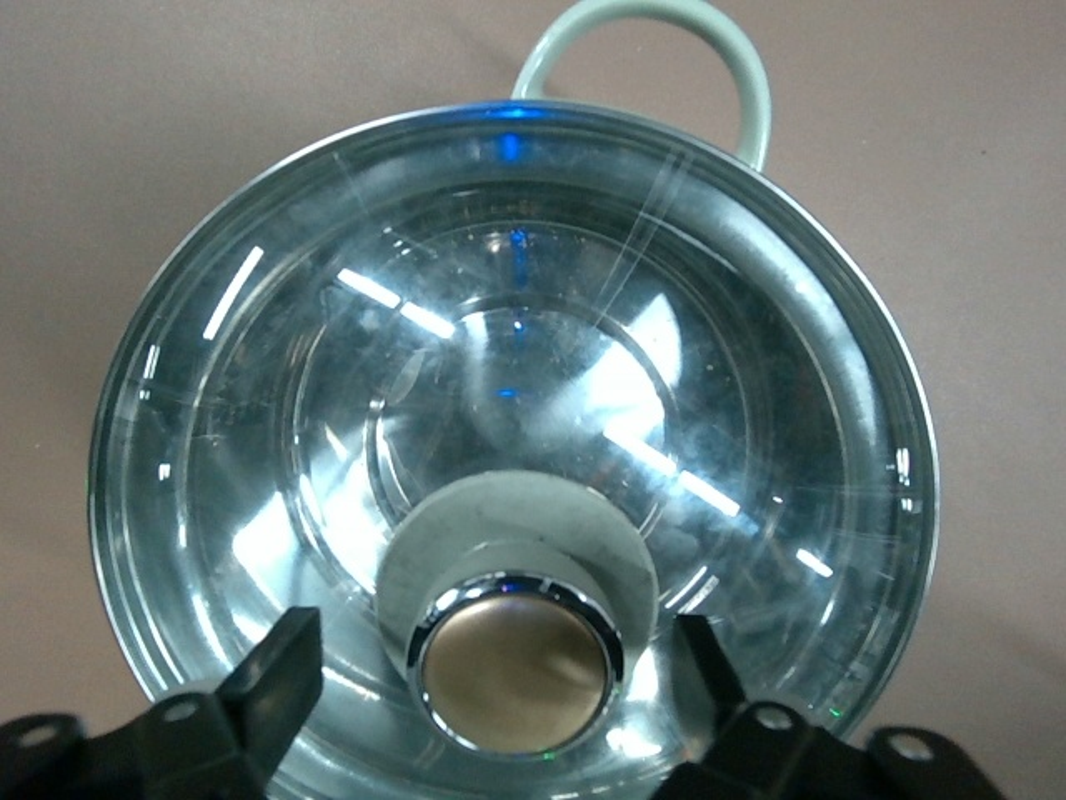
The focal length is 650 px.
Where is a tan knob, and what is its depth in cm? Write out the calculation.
Pixel: (513, 665)
Edge pixels: (422, 679), (608, 667)
Span in the image = √((608 - 422)² + (679 - 667)²) = 186 px
Actual span ≈ 3.7 cm
Depth = focal length · actual span / span in the image = 650 · 3.7 / 186 = 12.9 cm
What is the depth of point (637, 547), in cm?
14.8
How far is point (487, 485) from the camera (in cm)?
14.1
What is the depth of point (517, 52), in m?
0.278
